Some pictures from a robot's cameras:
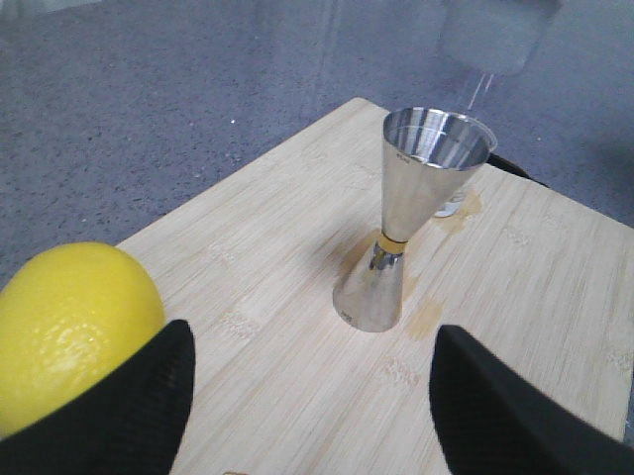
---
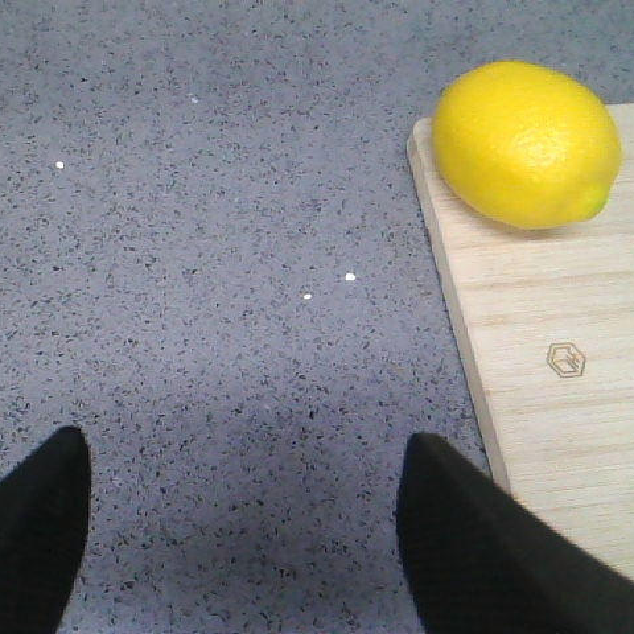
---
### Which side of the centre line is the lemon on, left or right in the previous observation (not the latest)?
Left

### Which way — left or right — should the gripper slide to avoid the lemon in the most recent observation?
Left

